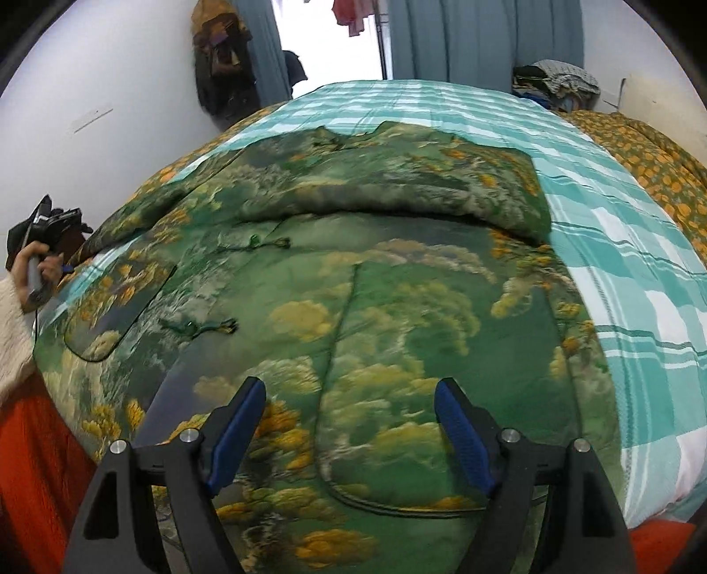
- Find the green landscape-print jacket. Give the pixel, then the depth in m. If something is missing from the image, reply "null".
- (353, 309), 0.148 m
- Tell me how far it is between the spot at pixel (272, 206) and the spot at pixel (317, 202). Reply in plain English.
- That's roughly 0.049 m.
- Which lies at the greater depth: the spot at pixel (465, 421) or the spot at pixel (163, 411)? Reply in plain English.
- The spot at pixel (163, 411) is further.
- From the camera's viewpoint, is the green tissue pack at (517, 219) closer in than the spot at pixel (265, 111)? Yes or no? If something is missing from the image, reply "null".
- null
